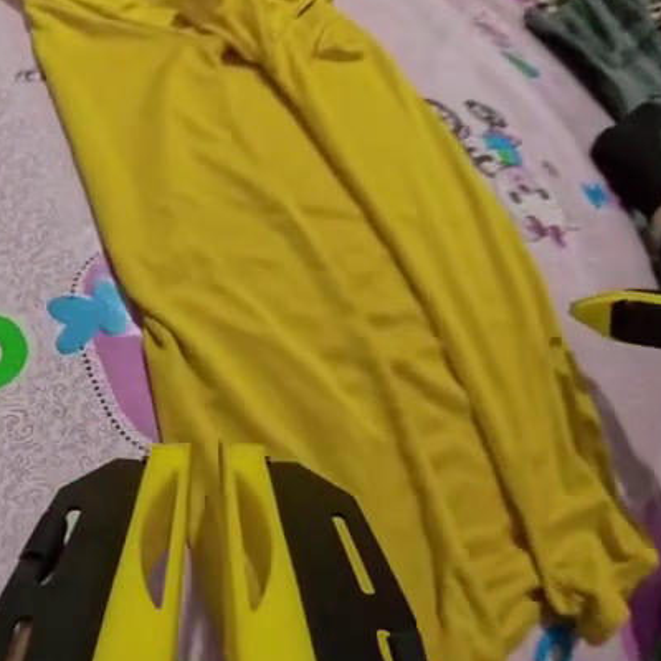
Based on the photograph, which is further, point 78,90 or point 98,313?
point 78,90

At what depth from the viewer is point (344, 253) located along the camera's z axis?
28.3 centimetres

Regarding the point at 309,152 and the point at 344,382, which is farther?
the point at 309,152

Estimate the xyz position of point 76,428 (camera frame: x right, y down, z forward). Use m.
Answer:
(-0.113, 0.041, 0.183)

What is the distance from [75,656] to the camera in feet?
0.166

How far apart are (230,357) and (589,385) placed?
0.284 m

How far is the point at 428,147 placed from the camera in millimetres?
366

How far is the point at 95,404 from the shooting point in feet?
0.627

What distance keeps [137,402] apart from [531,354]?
0.851 ft

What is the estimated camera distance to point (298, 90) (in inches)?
13.00

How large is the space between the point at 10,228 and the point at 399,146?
0.889 feet

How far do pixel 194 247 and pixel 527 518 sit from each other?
0.246 m

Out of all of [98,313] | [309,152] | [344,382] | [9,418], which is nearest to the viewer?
[9,418]

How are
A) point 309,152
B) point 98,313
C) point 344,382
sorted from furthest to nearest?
point 309,152, point 344,382, point 98,313

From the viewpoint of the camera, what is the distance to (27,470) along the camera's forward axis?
16.6 cm

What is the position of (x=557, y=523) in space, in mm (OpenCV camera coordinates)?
(154, 111, 275)

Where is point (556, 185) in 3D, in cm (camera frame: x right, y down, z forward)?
(23.0, -15.1, 45.2)

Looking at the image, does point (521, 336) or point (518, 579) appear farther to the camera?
point (521, 336)

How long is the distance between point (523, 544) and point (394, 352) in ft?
0.461

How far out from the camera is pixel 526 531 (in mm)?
259

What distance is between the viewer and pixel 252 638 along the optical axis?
0.063 meters

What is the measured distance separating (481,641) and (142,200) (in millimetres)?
300

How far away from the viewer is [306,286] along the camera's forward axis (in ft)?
0.853
